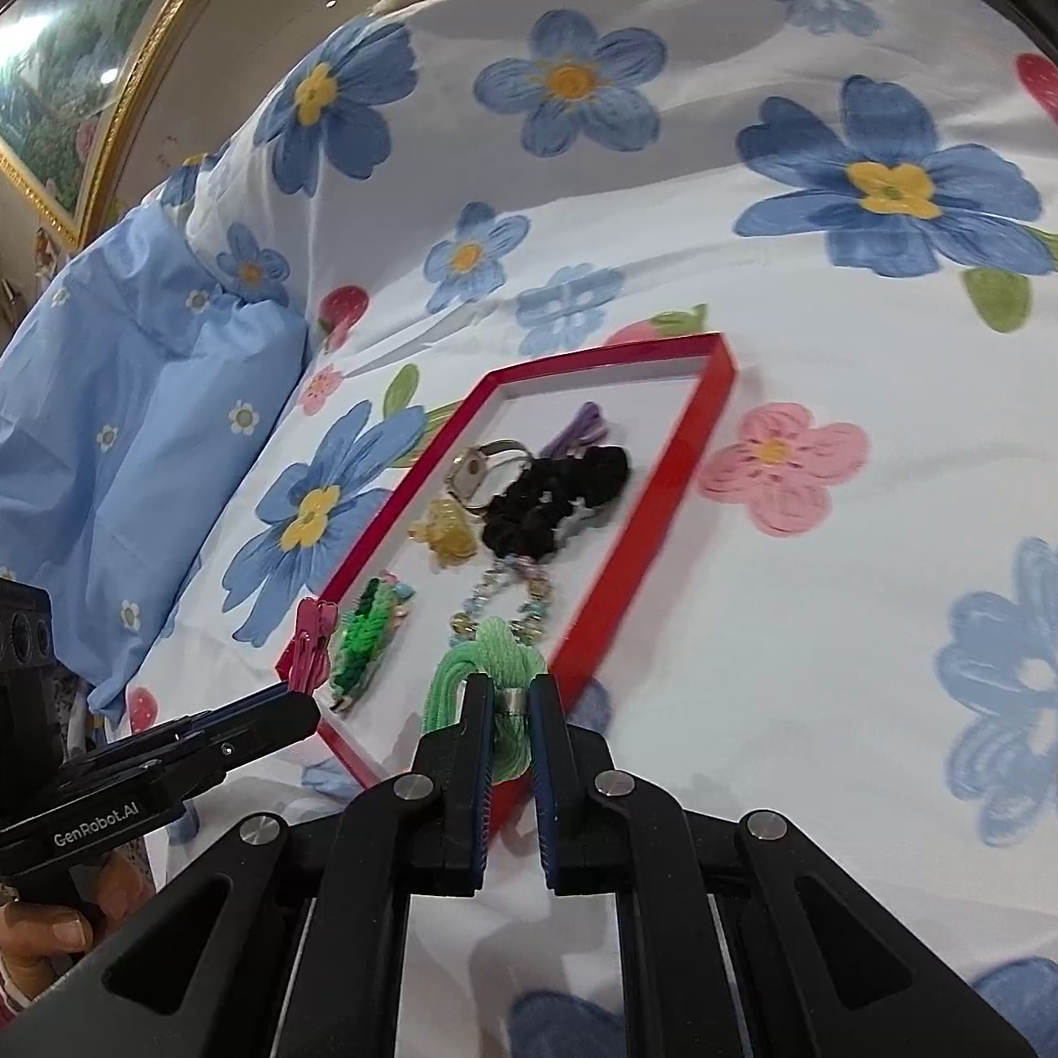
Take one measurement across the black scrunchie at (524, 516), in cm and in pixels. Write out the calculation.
Actual size: about 8.3 cm
Opposite edges: (491, 550), (612, 446)
Size in pixels = sqrt((612 - 491)^2 + (550 - 446)^2) = 160 px
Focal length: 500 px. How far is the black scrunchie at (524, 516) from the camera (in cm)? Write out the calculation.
Depth = focal length * actual size / size in pixels = 500 * 8.3 / 160 = 25.9 cm
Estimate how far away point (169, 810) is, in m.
0.115
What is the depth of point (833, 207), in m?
0.249
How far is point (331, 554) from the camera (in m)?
0.389
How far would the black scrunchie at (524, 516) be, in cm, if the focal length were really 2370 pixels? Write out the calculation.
Depth = focal length * actual size / size in pixels = 2370 * 8.3 / 160 = 122.9 cm
